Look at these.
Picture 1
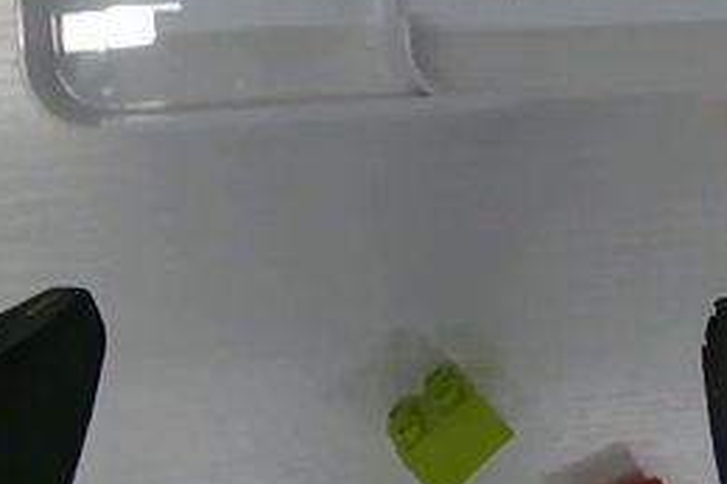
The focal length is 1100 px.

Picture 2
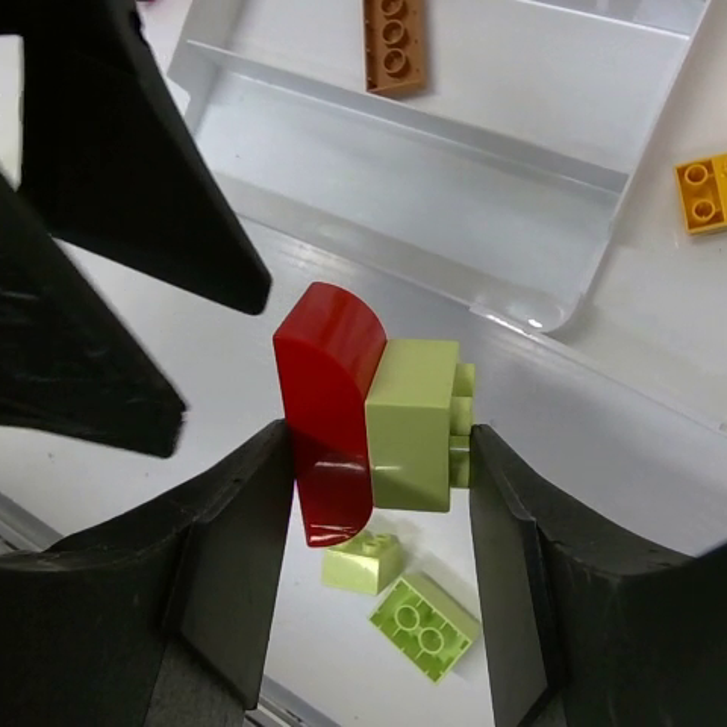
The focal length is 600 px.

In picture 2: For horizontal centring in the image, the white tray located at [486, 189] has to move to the left.
